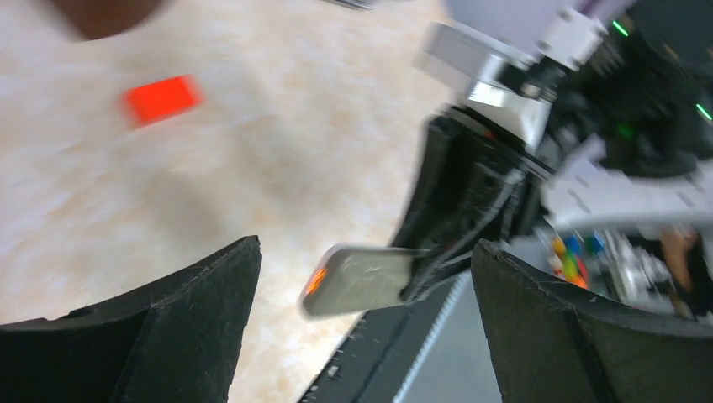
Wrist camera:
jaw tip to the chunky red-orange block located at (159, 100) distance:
23.5 cm
